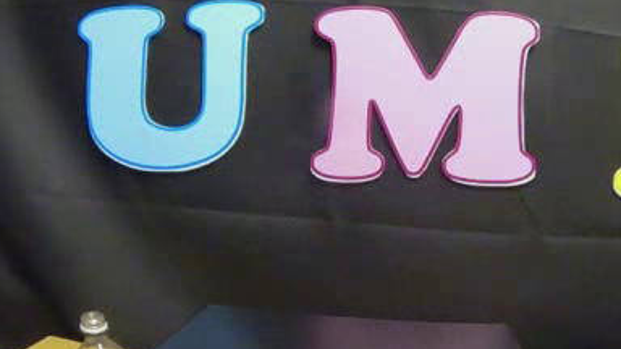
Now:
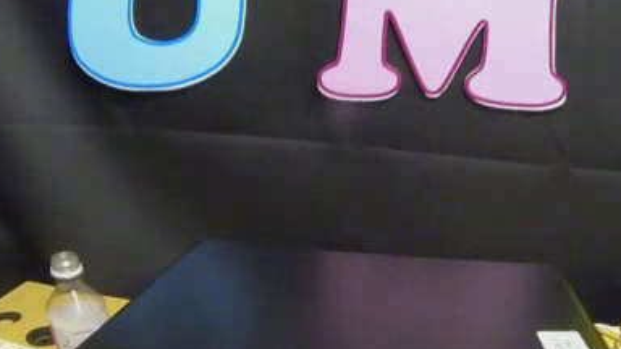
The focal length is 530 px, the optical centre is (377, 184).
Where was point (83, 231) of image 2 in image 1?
[102, 295]
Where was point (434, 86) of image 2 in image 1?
[414, 167]
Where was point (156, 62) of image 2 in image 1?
[167, 145]
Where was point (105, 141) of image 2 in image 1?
[122, 215]
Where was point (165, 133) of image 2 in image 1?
[177, 210]
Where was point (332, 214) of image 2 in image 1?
[325, 281]
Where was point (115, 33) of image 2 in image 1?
[130, 118]
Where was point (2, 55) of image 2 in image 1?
[27, 132]
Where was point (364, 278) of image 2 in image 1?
[340, 336]
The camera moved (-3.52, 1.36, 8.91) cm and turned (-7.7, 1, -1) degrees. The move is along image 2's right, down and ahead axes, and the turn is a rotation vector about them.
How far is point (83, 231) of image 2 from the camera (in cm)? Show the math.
Match in image 1: (102, 295)
Lens distortion: too large to triangulate
Depth: about 73.6 cm
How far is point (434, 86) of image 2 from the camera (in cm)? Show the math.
Match in image 1: (414, 167)
Lens distortion: too large to triangulate
Depth: about 73.7 cm
